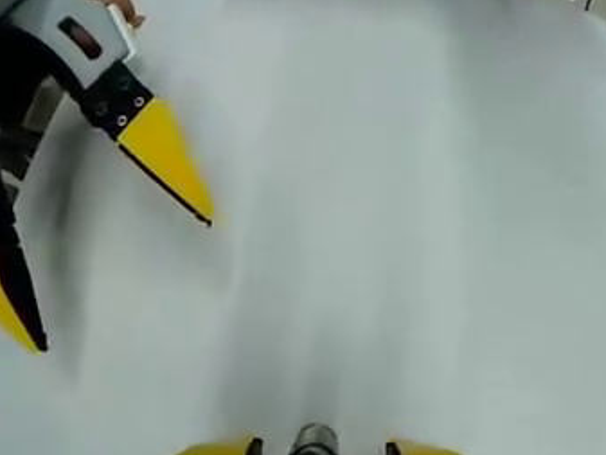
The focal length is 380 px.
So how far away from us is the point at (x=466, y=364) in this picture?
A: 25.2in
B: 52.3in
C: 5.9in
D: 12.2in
C
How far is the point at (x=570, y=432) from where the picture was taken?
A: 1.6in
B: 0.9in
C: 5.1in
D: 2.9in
C
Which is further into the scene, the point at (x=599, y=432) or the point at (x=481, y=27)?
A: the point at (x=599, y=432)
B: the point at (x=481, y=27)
B
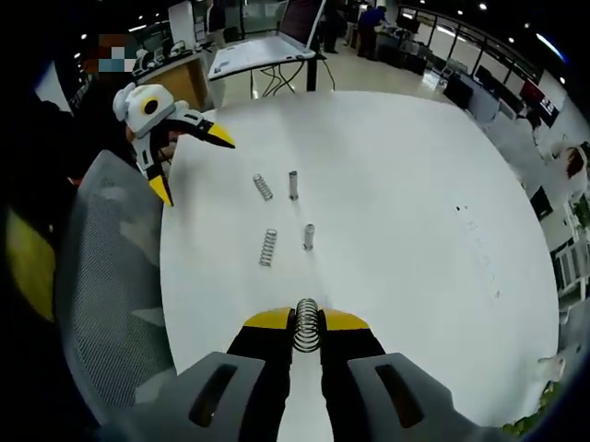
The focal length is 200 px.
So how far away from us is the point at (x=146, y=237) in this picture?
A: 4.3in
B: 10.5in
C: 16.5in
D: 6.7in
B
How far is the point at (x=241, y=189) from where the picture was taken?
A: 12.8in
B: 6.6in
A
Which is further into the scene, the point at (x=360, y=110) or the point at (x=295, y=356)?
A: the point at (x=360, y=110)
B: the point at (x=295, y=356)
A
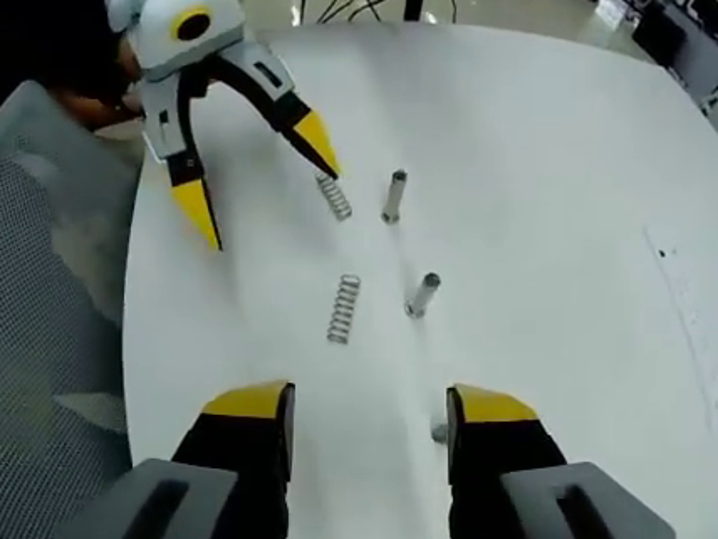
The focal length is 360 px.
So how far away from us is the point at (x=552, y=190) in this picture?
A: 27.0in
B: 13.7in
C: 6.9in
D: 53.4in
B
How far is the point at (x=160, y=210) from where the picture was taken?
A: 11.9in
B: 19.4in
A
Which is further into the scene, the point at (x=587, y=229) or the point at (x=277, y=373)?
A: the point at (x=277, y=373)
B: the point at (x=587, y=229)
B
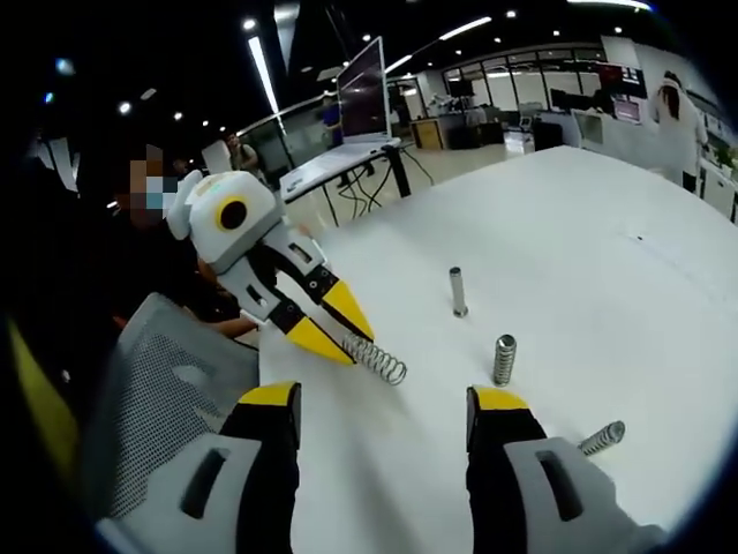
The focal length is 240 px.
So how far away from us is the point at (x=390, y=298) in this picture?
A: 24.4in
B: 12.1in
B
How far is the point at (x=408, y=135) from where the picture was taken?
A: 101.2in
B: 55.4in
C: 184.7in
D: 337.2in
C
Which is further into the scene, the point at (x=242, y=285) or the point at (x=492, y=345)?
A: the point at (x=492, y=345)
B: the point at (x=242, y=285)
A
